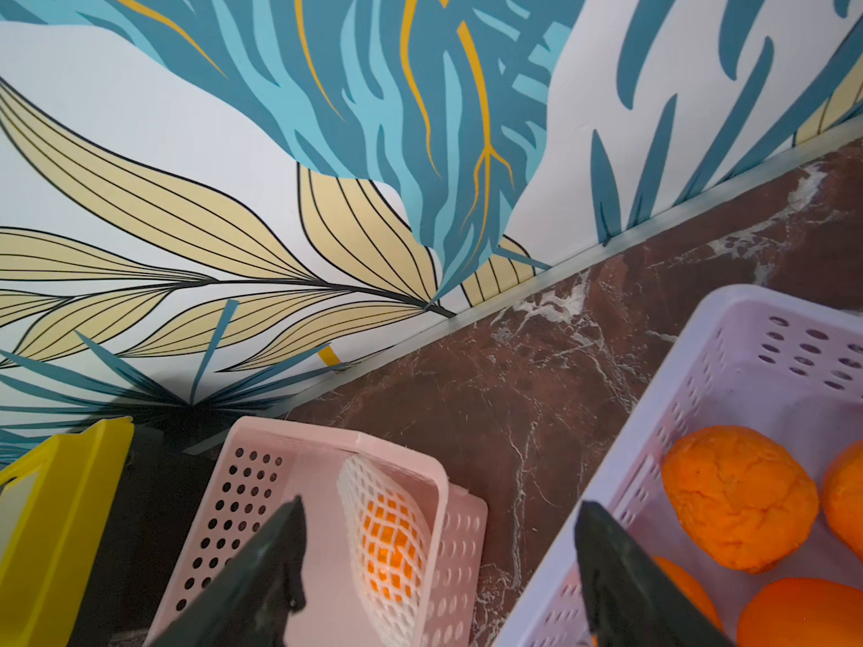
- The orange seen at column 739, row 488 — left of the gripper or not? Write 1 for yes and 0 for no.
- 0
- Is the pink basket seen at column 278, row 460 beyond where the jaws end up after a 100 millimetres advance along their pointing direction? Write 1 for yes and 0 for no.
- 1
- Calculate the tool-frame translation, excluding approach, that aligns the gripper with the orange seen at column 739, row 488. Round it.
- In the gripper's own frame, pointing the fingers straight at the orange seen at column 739, row 488 calls for a shift of 14 centimetres to the right and 6 centimetres down.
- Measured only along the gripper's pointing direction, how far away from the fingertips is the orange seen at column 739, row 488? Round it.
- Still 6 centimetres.
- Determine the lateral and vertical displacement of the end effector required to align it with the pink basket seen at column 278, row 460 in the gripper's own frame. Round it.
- The gripper should go 17 centimetres to the left and 23 centimetres down.
